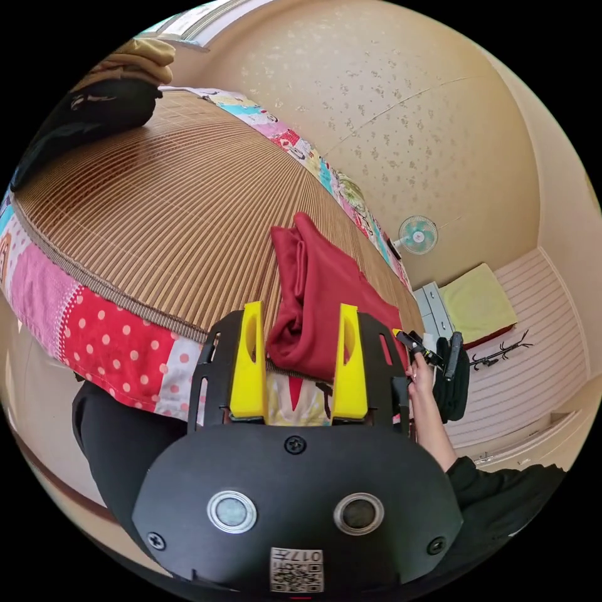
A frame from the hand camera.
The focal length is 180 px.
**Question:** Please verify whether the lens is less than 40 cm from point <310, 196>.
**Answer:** No.

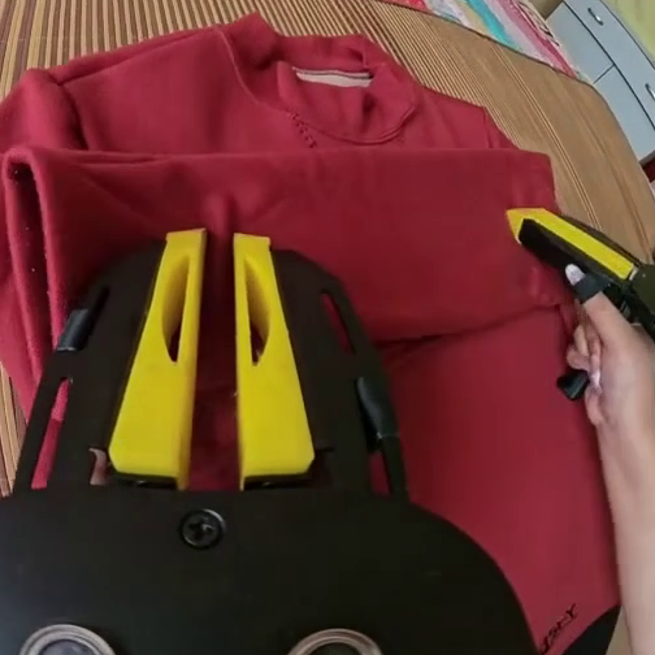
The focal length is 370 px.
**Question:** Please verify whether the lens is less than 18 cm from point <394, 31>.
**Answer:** No.

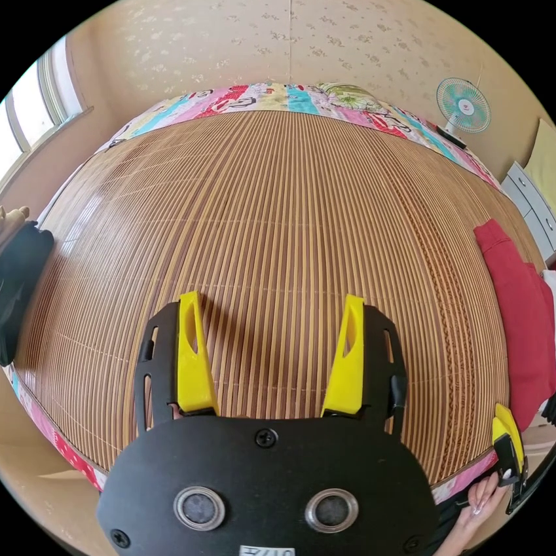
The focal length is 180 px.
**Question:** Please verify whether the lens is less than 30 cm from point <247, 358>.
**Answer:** Yes.

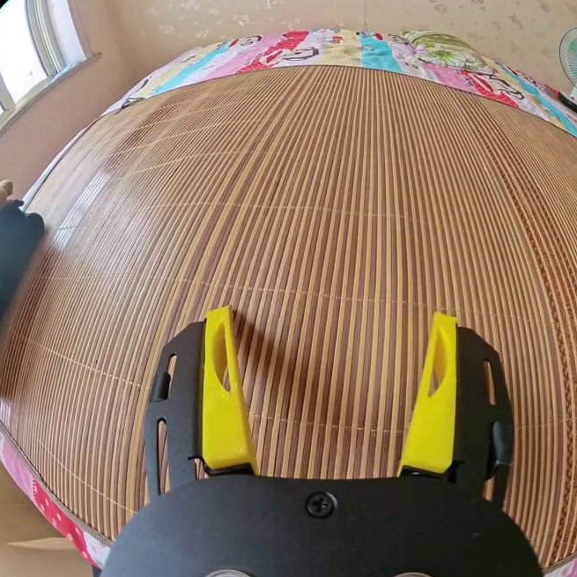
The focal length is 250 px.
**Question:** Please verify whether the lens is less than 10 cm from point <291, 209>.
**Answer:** No.

